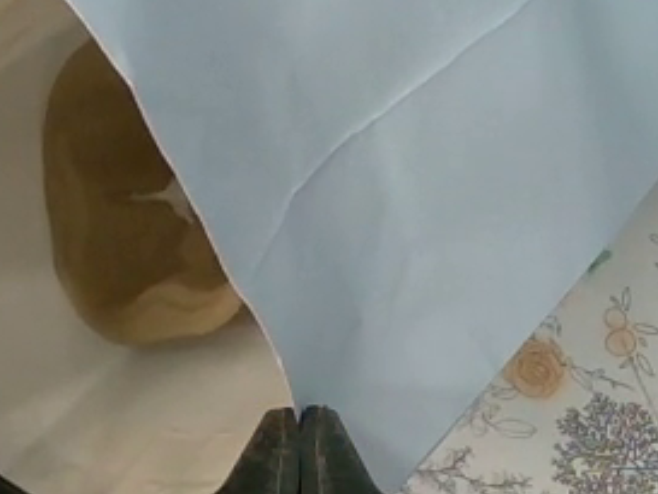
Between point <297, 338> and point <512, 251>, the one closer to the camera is point <297, 338>.
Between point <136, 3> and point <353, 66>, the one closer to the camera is point <136, 3>.
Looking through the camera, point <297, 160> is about one hundred fifty-two millimetres away.
